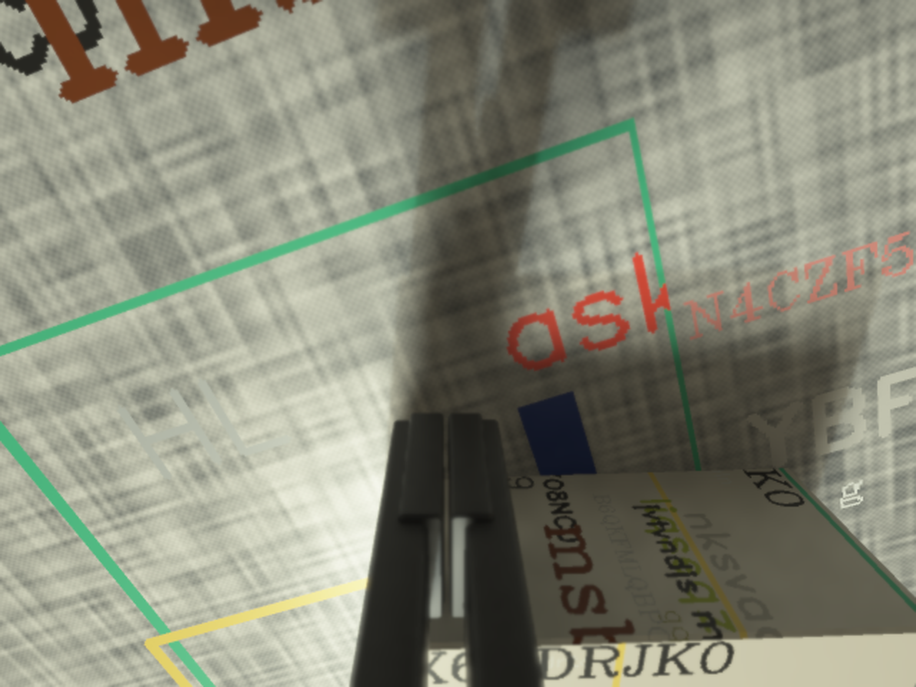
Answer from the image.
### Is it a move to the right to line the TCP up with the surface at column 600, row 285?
yep

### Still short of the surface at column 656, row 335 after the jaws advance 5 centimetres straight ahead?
nope

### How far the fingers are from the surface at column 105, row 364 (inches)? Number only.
3.1

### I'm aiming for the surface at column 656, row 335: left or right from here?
right

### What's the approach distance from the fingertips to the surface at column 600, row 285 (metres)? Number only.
0.020

